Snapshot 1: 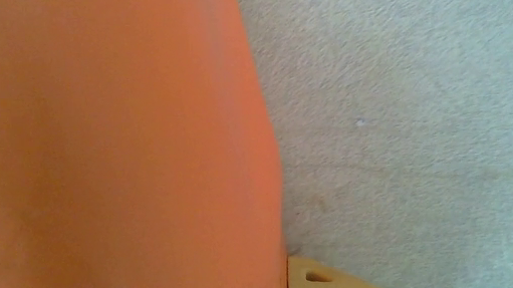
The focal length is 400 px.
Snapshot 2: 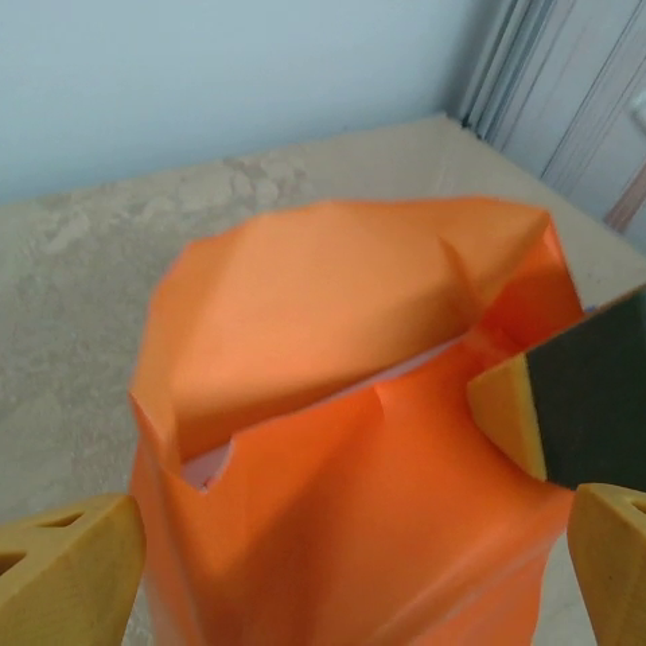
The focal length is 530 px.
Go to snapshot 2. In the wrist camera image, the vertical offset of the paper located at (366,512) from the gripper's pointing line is 32 millimeters down.
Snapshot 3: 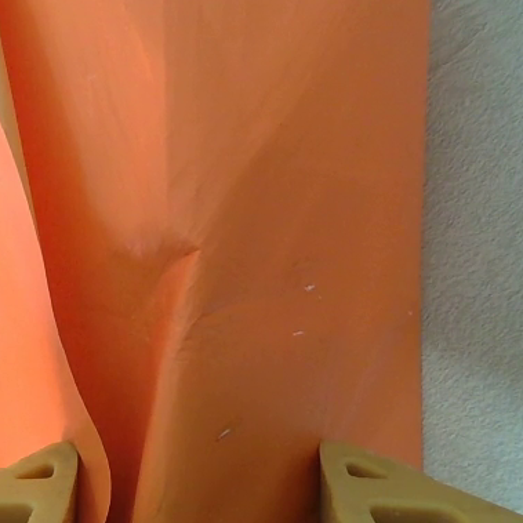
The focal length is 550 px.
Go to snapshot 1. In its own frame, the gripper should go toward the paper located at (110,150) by 38 millimeters to the left and 32 millimeters up.
